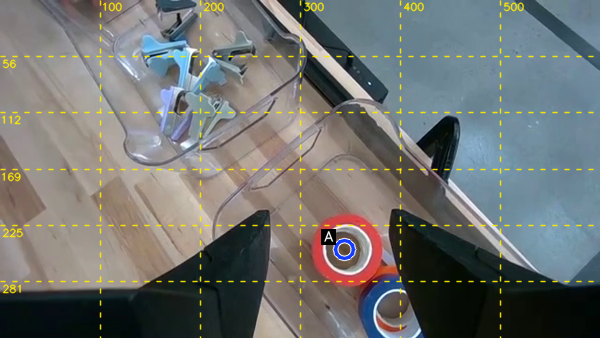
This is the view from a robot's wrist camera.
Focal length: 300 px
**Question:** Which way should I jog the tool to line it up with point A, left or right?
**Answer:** right

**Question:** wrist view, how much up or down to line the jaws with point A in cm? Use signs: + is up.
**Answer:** -13.0

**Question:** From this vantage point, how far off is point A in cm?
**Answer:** 31.1

